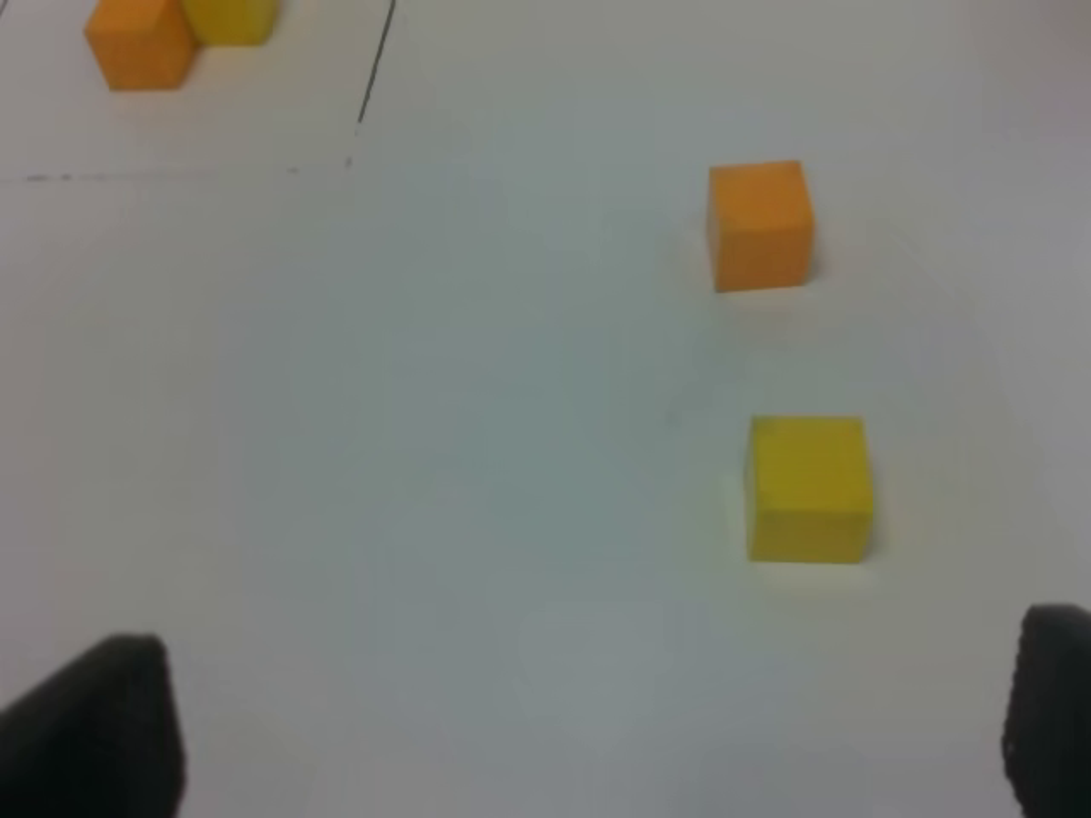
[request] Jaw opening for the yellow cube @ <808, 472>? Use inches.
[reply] approx. 1.6 inches
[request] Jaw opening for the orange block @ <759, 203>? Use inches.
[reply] approx. 1.7 inches
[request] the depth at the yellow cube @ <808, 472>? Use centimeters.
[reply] approx. 34.7 centimeters
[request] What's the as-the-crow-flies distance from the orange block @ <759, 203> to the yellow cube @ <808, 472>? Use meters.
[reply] approx. 0.133 meters
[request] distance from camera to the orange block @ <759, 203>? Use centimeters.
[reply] approx. 42.8 centimeters
